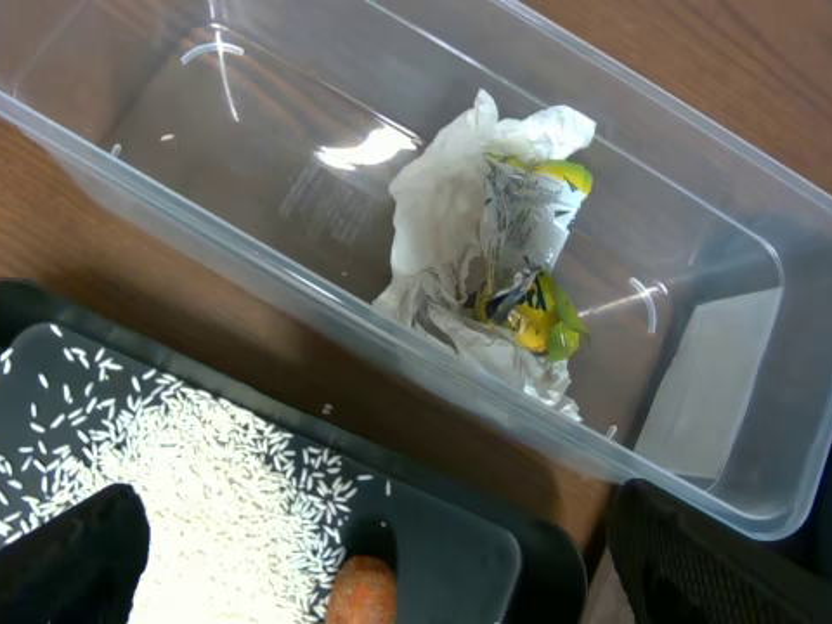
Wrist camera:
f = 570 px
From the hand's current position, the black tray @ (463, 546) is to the right.
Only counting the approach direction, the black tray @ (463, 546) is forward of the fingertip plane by 0.11 m.
